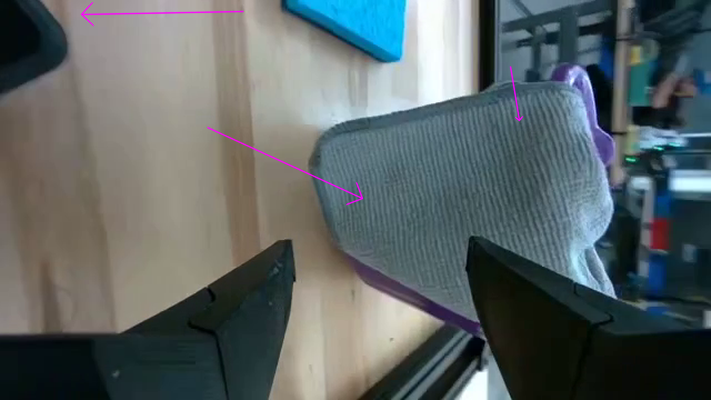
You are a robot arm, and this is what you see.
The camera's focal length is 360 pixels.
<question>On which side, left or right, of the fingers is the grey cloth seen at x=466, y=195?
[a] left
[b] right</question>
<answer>[b] right</answer>
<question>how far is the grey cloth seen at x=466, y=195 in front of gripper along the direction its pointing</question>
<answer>0.03 m.</answer>
